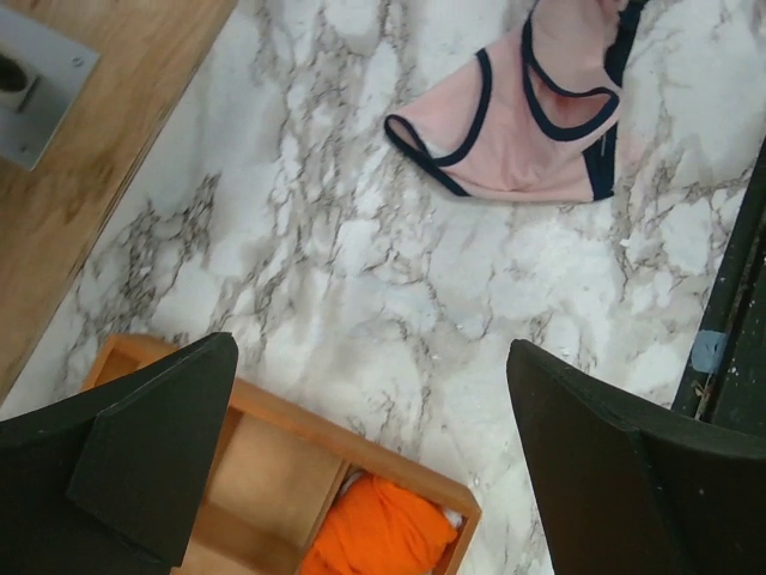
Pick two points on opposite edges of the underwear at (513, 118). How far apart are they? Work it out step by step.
Real size ≈ 13.2 cm
Opposite edges: (512, 200), (515, 29)
Size in the image = √((515 − 512)² + (200 − 29)²) = 171 px
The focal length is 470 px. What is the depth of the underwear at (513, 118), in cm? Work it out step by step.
Distance = focal length × real size ÷ size in the image = 470 × 13.2 ÷ 171 = 36.3 cm
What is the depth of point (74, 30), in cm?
34.8
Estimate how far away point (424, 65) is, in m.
0.360
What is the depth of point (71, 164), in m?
0.341
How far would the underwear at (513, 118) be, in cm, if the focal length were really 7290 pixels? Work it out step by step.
Distance = focal length × real size ÷ size in the image = 7290 × 13.2 ÷ 171 = 562.7 cm
